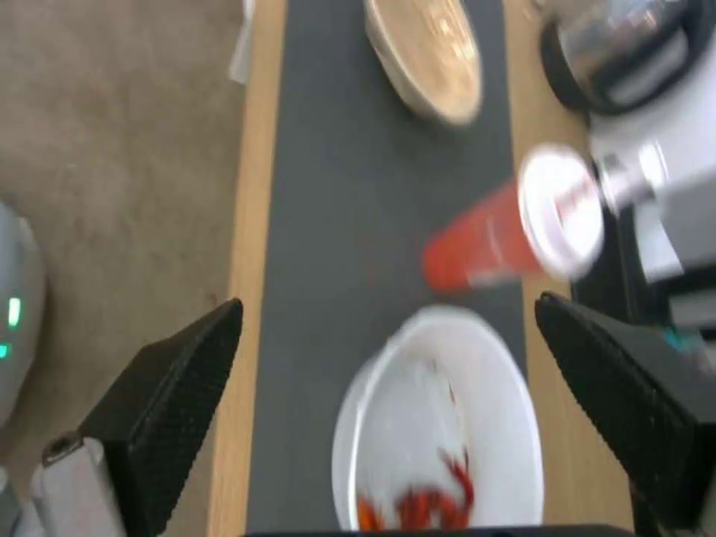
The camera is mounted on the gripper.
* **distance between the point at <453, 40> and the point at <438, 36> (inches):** 0.8
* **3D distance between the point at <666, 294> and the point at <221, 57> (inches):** 51.7
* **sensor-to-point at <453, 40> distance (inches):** 19.4
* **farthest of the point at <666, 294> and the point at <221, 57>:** point at <221, 57>
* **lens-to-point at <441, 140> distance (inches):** 20.9
